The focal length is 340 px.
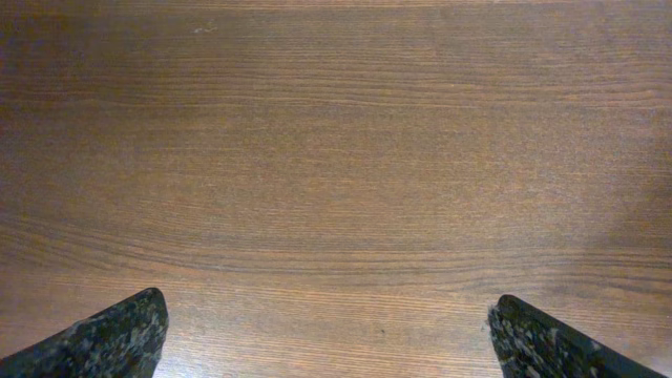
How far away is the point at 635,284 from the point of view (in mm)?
288

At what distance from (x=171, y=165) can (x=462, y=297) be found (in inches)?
12.15

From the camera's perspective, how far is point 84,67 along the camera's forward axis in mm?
374

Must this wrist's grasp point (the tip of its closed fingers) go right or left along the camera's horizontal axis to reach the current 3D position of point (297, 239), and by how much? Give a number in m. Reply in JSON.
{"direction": "left", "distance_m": 0.036}

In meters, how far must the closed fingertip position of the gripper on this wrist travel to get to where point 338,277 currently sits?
0.224

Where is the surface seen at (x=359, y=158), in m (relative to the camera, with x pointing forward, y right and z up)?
(0.328, 0.022, 0.030)

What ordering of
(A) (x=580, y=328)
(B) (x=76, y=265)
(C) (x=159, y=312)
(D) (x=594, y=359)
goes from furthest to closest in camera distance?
(B) (x=76, y=265) > (A) (x=580, y=328) > (C) (x=159, y=312) > (D) (x=594, y=359)

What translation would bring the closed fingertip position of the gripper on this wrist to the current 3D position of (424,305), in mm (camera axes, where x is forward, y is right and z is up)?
(208, 79, -69)

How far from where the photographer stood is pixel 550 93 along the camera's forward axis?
1.040 ft

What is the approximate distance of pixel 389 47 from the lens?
0.340 m

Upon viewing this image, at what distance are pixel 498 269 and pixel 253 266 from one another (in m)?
0.224

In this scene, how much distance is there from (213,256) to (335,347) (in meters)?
0.143

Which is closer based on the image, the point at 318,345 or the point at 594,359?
the point at 594,359

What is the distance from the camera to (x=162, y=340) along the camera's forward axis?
3.70 inches

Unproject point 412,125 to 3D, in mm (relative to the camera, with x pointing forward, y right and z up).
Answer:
(327, 72, 61)

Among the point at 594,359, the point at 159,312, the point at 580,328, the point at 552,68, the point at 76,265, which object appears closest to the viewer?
the point at 594,359

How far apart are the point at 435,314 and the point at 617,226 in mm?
177

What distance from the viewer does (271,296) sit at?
0.319 m

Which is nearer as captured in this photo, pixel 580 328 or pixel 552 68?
pixel 580 328

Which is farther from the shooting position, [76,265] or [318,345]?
[76,265]

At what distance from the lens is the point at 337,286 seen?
31.4 cm

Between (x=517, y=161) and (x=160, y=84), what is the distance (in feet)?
1.207

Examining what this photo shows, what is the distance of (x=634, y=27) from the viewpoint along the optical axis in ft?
1.040

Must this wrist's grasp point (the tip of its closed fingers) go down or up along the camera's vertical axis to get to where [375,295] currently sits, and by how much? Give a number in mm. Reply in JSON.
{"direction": "down", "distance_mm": 62}

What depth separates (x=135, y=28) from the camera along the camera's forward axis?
37.4 centimetres

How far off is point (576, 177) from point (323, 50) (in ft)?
0.878

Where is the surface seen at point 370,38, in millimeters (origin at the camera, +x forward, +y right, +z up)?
(343, 34, 153)
